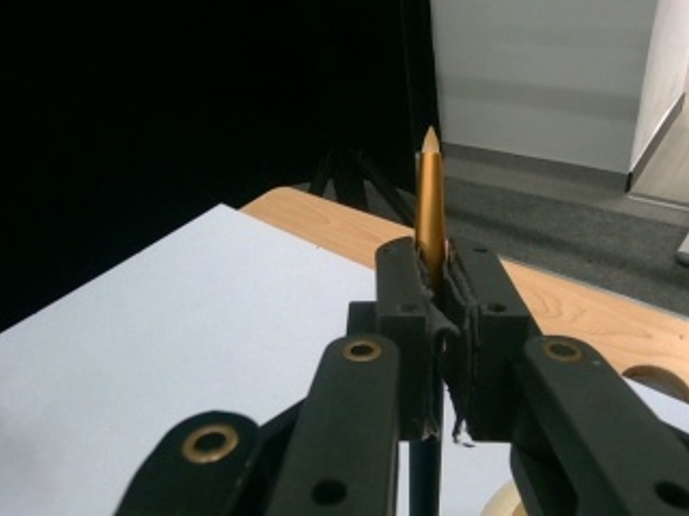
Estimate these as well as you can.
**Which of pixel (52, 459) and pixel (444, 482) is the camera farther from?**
Pixel (52, 459).

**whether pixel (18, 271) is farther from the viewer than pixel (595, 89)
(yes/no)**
No.

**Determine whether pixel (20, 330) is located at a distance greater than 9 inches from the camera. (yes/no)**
Yes.

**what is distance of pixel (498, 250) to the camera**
56.8 inches.

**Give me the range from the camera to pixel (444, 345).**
3.4 inches.

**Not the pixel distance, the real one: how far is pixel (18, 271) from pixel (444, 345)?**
44.2 inches.

